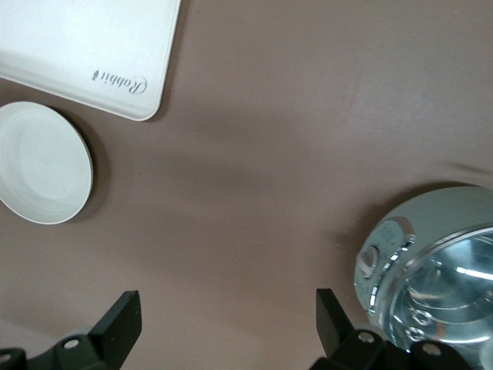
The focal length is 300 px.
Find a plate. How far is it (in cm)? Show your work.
Pixel: (45, 158)
Endpoints: (46, 107), (46, 223)
Span in the image = 223 - 107 = 116 px
True span ~ 19.1 cm
Depth = focal length * true span / span in the image = 300 * 19.1 / 116 = 49.4 cm
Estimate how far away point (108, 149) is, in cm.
46.9
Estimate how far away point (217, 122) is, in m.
0.429
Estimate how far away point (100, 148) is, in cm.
47.1
